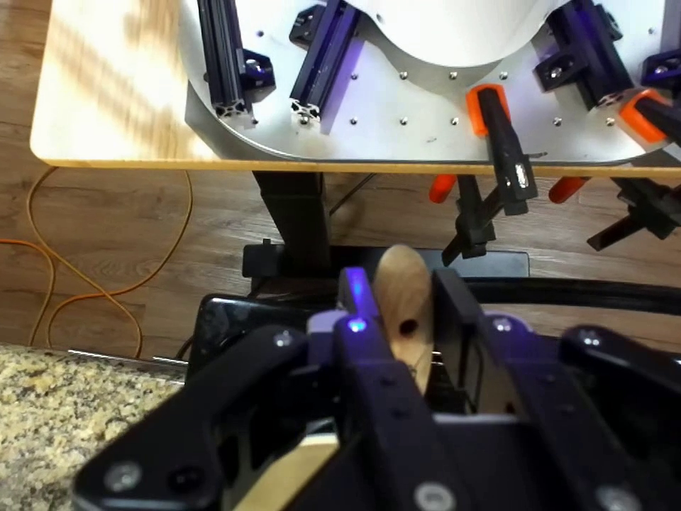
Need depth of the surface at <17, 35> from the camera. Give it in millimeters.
I'd say 1473 mm.
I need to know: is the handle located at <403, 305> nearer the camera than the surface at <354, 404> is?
No
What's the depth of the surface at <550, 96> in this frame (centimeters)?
Looks like 42.7 cm.
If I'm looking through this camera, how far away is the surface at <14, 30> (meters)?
Estimated at 1.477 m.
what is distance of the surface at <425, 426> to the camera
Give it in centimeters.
8.6 cm, roughly.
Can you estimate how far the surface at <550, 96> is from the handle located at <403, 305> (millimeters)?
I'd say 334 mm.
